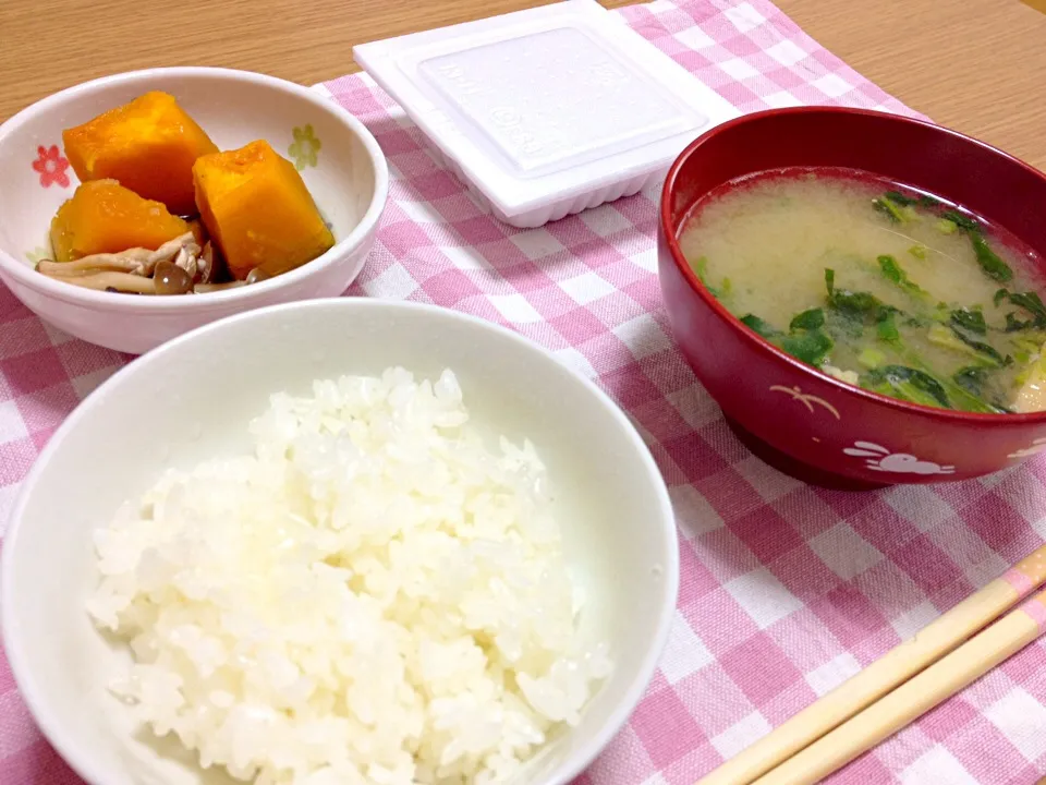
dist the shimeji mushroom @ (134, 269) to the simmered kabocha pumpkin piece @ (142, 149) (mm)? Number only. 38
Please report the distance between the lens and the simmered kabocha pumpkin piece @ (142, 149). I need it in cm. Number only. 32.8
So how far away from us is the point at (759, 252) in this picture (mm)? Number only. 331
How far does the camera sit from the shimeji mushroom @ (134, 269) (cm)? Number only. 31.7
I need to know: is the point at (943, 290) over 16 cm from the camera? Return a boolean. true
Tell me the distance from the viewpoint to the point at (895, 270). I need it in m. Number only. 0.330
